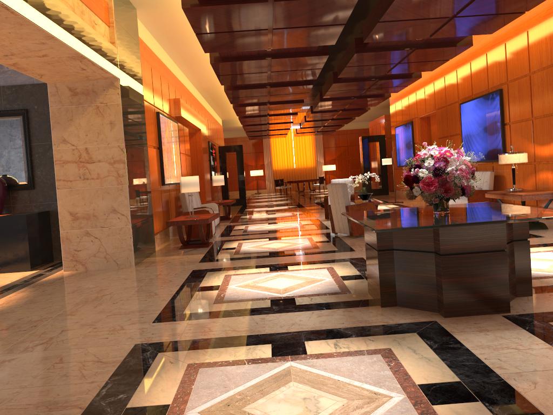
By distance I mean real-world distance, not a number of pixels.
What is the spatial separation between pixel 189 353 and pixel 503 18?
6652 mm

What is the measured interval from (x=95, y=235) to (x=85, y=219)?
0.90 feet

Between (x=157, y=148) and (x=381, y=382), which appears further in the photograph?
(x=157, y=148)

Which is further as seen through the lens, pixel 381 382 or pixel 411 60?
pixel 411 60

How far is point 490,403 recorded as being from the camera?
93.3 inches

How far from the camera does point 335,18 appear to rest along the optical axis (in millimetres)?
6598

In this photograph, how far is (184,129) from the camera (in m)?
12.6

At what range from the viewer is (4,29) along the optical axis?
450 centimetres

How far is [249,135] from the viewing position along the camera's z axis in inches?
987

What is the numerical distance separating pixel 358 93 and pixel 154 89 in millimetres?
6284

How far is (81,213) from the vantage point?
695 cm

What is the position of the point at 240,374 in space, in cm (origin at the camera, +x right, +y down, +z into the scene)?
(-22, 114, 292)

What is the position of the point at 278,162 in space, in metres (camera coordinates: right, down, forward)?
(0.12, -1.66, 31.24)

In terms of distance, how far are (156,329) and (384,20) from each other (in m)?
5.26

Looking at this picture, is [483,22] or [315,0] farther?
[483,22]

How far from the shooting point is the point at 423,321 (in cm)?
366

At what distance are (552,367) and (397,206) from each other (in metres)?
11.6

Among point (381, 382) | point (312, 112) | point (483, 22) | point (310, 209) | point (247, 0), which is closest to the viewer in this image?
point (381, 382)

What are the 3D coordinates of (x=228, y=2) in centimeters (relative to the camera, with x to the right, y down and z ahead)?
(-58, -224, 578)

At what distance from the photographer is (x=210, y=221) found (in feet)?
27.2

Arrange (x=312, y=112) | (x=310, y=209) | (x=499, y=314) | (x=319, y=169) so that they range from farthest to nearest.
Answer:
(x=319, y=169) → (x=312, y=112) → (x=310, y=209) → (x=499, y=314)

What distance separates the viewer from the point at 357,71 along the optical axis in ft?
33.9

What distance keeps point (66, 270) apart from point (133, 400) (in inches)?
191
